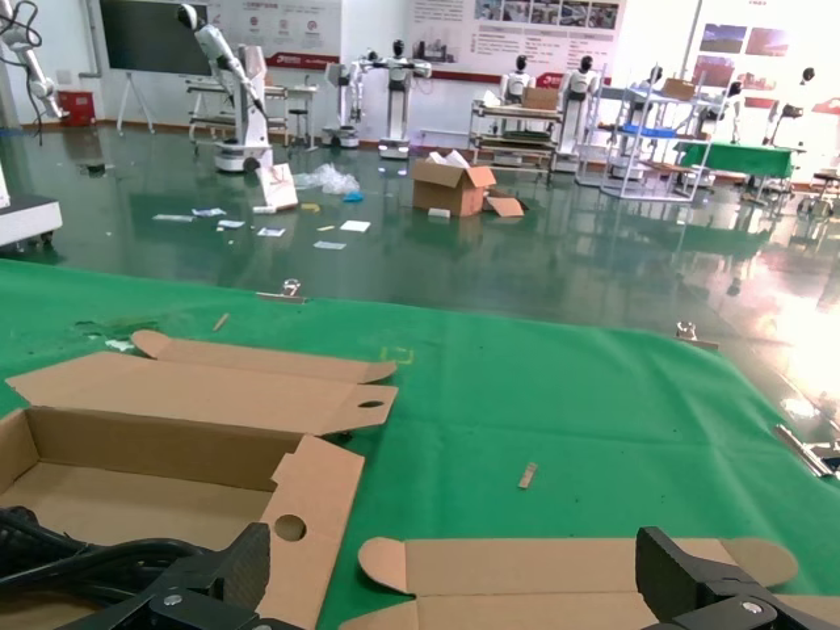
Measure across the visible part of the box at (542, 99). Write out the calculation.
Real size: about 35.0 cm
Edges: (523, 99), (558, 99)
Size in the image = 558 - 523 = 35 px
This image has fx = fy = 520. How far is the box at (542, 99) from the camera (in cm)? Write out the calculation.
Depth = focal length * real size / size in the image = 520 * 35.0 / 35 = 520.0 cm
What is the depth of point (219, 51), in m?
3.95
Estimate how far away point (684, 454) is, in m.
0.48
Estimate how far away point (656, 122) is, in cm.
471.7
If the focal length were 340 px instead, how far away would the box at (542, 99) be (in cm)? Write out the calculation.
Depth = focal length * real size / size in the image = 340 * 35.0 / 35 = 340.0 cm
